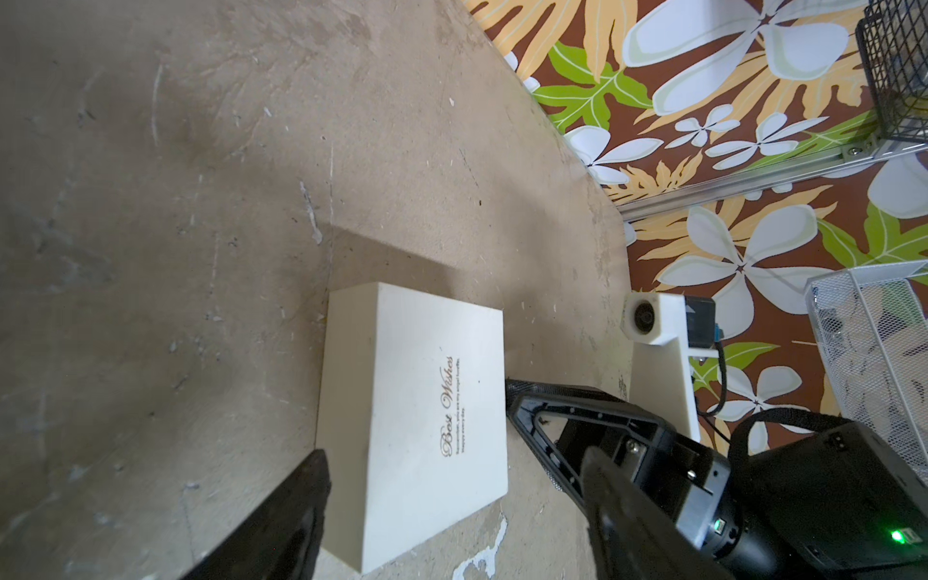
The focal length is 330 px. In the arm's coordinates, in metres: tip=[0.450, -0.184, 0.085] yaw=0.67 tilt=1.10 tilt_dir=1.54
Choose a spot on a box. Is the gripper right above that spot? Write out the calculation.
Box: pixel (416, 402)
Where the gripper would land: (384, 454)
Gap right in the picture ≈ 0.015 m
Gap up in the picture ≈ 0.015 m
Picture right, in the arm's axes = (cos(yaw), sin(yaw)) = (cos(0.67), sin(0.67)) = (0.784, 0.621)
Picture up, in the arm's axes = (-sin(yaw), cos(yaw)) = (-0.621, 0.784)
Move = gap right · picture right + gap up · picture up = 0.015 · (0.784, 0.621) + 0.015 · (-0.621, 0.784) = (0.002, 0.021) m
Target = tip + move = (0.450, -0.184) + (0.002, 0.021) = (0.452, -0.163) m
Length of the move = √(0.002² + 0.021²) = 0.021 m
Lined up (within 0.02 m)? 0.021 ≥ 0.02, so no
